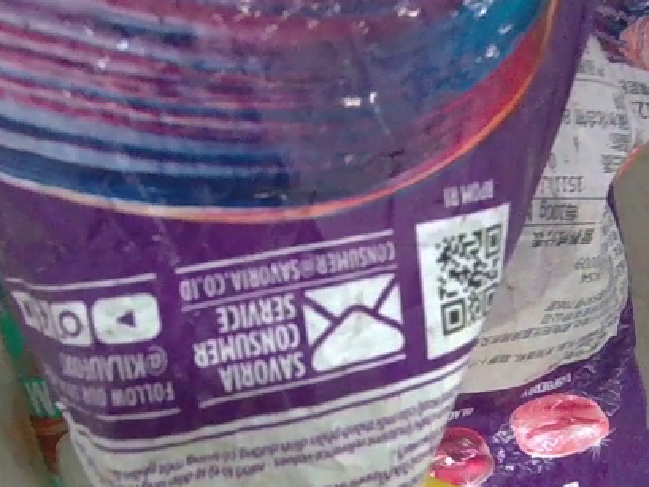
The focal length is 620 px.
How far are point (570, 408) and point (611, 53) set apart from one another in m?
0.058

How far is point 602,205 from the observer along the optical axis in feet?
0.325

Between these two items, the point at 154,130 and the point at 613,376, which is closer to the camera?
the point at 154,130

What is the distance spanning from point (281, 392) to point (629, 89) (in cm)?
8.2

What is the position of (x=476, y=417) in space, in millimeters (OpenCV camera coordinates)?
(24, 28, 102)

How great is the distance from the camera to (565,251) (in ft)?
0.320

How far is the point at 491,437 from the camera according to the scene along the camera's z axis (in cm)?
10.3

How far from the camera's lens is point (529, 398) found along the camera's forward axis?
10.4 cm

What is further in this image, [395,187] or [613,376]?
[613,376]

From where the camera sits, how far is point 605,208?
3.95 inches

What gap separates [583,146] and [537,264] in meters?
0.019

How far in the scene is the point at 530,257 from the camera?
9.6cm

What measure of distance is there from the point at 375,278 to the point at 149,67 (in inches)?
0.93

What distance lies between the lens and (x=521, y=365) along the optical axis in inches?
3.94

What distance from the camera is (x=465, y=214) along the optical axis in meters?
0.054

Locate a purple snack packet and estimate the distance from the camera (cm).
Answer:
(259, 203), 4.7 cm

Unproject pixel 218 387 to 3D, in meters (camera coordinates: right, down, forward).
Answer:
(-0.009, 0.012, 0.049)
